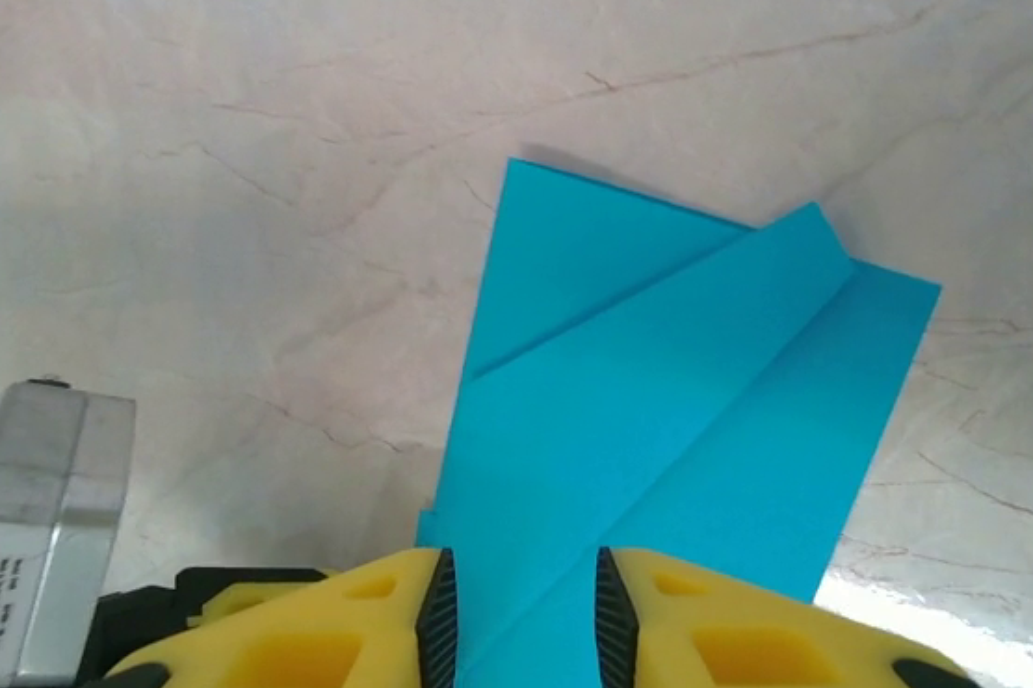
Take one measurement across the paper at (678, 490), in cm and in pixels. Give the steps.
Physical span ≈ 9.5 cm
Edge pixels: (452, 433), (839, 531)
Span in the image = √((839 - 452)² + (531 - 433)²) = 399 px
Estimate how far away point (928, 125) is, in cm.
12.5
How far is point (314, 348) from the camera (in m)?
0.228
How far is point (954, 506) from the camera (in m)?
0.127
